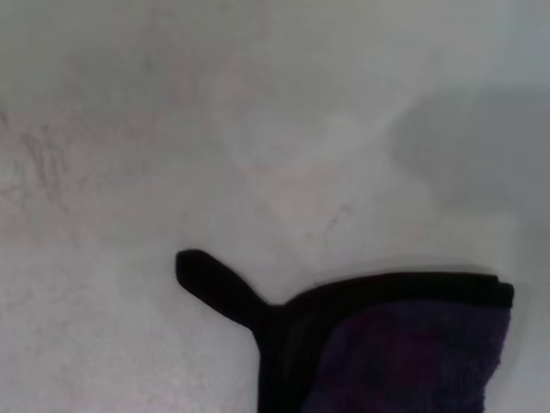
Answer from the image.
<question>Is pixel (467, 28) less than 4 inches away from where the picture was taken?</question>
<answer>no</answer>
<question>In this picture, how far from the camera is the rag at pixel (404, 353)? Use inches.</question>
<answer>9.5 inches</answer>
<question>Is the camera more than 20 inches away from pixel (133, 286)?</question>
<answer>no</answer>
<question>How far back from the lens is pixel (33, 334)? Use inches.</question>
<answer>10.0 inches</answer>
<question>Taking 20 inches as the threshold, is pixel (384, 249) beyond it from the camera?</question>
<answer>no</answer>
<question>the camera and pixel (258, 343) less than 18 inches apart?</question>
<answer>yes</answer>
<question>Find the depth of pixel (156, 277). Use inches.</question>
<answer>10.2 inches</answer>
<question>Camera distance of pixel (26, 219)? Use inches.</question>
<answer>10.0 inches</answer>
